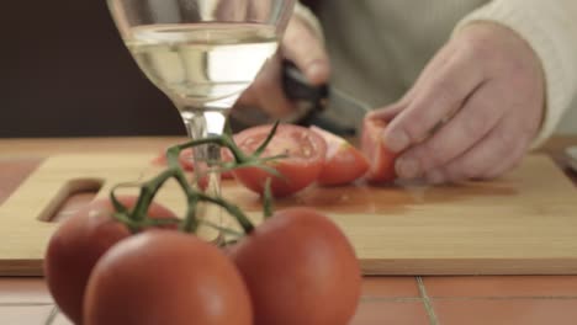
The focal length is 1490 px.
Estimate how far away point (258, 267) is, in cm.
76.1
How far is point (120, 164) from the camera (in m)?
1.193
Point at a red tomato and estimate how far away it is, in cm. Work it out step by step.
Position in the image: (289, 166)
Endpoints: (232, 171), (324, 154)
Span in the image = sqrt((324 - 232)^2 + (171 - 154)^2) = 94 px
Real span: about 6.9 cm
Depth = focal length * real span / span in the image = 1490 * 6.9 / 94 = 109.4 cm
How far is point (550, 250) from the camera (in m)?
0.947
